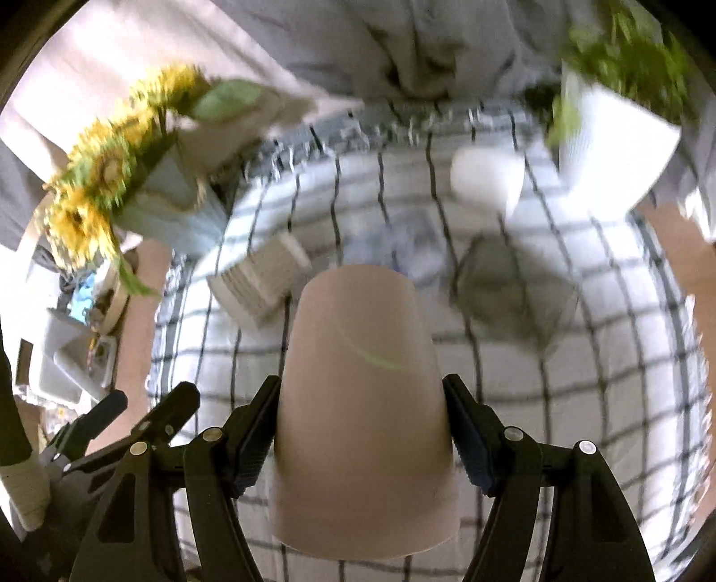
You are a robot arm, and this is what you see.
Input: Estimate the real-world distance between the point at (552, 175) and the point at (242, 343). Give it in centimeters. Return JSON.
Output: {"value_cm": 41.1}
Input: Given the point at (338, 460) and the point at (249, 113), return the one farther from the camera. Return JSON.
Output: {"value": "point at (249, 113)"}
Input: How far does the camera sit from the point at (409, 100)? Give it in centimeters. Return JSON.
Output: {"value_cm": 29.8}
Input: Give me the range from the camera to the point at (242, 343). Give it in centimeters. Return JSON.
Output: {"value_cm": 27.6}
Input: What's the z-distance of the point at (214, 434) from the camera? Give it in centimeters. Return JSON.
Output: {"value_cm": 6.8}
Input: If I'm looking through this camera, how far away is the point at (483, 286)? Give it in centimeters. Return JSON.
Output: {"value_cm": 22.3}
